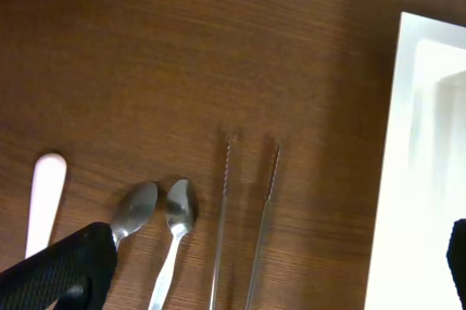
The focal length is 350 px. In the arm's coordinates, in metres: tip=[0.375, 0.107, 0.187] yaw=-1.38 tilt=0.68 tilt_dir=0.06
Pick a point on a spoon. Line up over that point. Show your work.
Spoon: at (137, 206)
Going straight down, the gripper lands at: (256, 209)
Gap right in the image ≈ -0.092 m
Gap up in the image ≈ 0.002 m
Image right, in the arm's axes = (cos(yaw), sin(yaw)) = (cos(-1.38), sin(-1.38)) = (0.190, -0.982)
Image up, in the arm's axes = (-sin(yaw), cos(yaw)) = (0.982, 0.190)
Move = gap right * image right + gap up * image up = -0.092 * (0.190, -0.982) + 0.002 * (0.982, 0.190) = (-0.016, 0.091) m
New position = tip + move = (0.375, 0.107) + (-0.016, 0.091) = (0.359, 0.198) m
Length of the move = sqrt((-0.016)^2 + 0.091^2) = 0.092 m
Already lined up (within 0.02 m)? 0.092 >= 0.02, so no
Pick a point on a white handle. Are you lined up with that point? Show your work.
White handle: at (50, 167)
Going straight down, the gripper lands at: (256, 209)
Gap right in the image ≈ -0.161 m
Gap up in the image ≈ 0.030 m
Image right, in the arm's axes = (cos(yaw), sin(yaw)) = (cos(-1.38), sin(-1.38)) = (0.190, -0.982)
Image up, in the arm's axes = (-sin(yaw), cos(yaw)) = (0.982, 0.190)
Move = gap right * image right + gap up * image up = -0.161 * (0.190, -0.982) + 0.030 * (0.982, 0.190) = (-0.001, 0.164) m
New position = tip + move = (0.375, 0.107) + (-0.001, 0.164) = (0.374, 0.271) m
Length of the move = sqrt((-0.001)^2 + 0.164^2) = 0.164 m
Lined up (within 0.02 m)? 0.164 >= 0.02, so no
